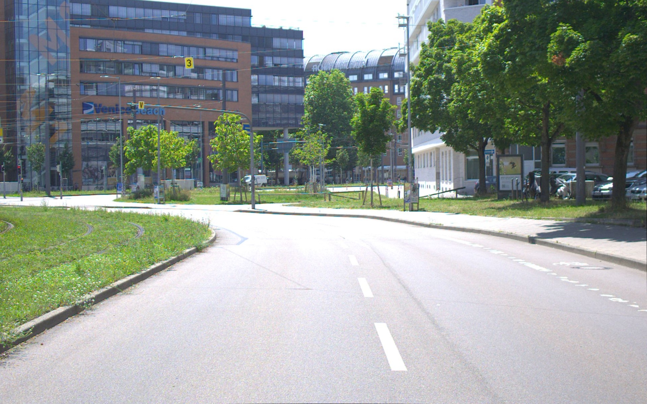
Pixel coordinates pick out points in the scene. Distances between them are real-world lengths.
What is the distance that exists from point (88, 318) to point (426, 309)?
417 cm

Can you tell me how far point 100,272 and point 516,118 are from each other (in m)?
38.9

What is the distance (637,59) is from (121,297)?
673 inches

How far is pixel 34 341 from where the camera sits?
396 inches

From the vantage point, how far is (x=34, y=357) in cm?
1008

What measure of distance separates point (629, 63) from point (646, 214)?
28.8 ft

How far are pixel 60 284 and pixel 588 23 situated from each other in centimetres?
1997

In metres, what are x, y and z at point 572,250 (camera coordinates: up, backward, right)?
(-1.23, -27.04, 5.87)

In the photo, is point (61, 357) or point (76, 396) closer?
point (76, 396)

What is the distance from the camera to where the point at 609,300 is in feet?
51.4

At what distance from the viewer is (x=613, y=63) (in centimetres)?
2838

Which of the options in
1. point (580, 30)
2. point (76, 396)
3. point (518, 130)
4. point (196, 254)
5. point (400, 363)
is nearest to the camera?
point (76, 396)

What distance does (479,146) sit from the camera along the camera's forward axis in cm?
7243

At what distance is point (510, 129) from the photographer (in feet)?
176

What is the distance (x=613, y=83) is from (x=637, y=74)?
4.82m

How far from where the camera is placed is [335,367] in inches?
382

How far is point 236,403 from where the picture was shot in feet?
26.6

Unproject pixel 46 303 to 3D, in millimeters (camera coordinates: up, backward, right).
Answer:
(-1150, -12669, -3016)

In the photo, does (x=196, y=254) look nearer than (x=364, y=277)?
No

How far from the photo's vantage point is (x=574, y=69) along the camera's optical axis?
1301 inches

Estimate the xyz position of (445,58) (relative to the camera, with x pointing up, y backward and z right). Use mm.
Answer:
(8299, -69116, 7448)

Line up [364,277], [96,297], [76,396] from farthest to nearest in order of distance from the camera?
[364,277] → [96,297] → [76,396]

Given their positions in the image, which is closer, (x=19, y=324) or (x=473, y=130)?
(x=19, y=324)
